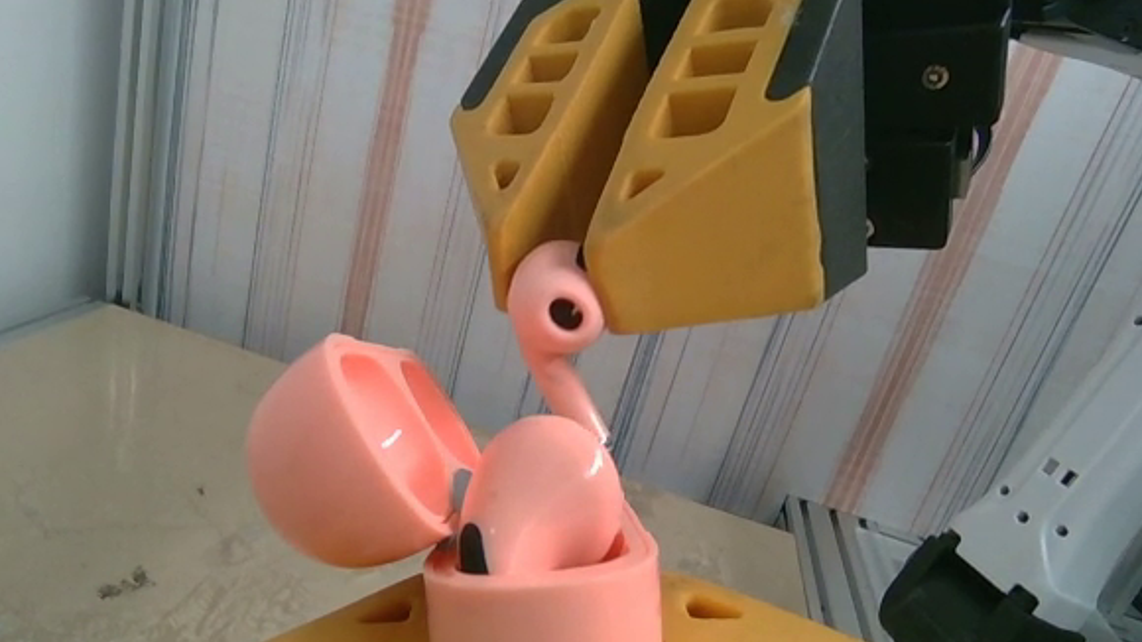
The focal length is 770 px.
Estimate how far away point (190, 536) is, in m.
0.498
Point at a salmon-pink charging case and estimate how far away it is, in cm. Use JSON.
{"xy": [357, 448], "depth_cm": 6.1}
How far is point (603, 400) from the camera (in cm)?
77.1
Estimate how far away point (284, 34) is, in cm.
73.2
